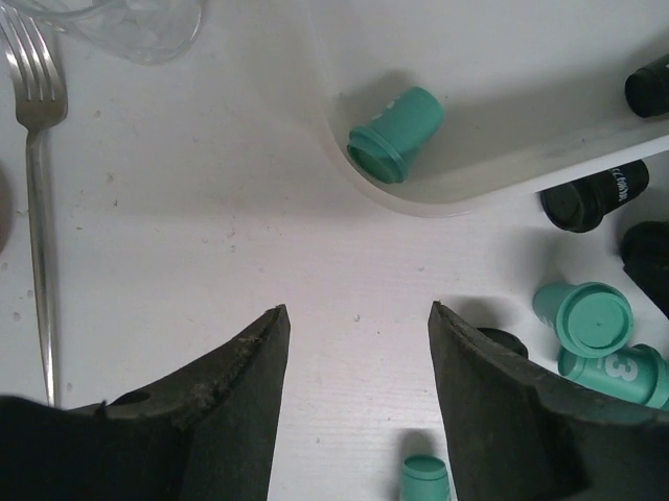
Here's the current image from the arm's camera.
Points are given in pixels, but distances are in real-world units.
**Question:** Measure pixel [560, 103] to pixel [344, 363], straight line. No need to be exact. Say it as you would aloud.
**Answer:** nineteen centimetres

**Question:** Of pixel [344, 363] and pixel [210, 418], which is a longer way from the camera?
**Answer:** pixel [344, 363]

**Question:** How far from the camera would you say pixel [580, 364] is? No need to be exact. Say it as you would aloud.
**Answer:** twenty-one centimetres

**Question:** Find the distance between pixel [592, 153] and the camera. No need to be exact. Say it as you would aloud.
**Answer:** twenty-two centimetres

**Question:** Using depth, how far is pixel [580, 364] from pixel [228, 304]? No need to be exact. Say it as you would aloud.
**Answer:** nineteen centimetres

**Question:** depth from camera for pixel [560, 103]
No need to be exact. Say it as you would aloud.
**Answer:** twenty-two centimetres

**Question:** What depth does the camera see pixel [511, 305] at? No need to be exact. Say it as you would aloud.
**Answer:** twenty-three centimetres

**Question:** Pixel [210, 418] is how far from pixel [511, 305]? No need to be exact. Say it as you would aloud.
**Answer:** twenty centimetres

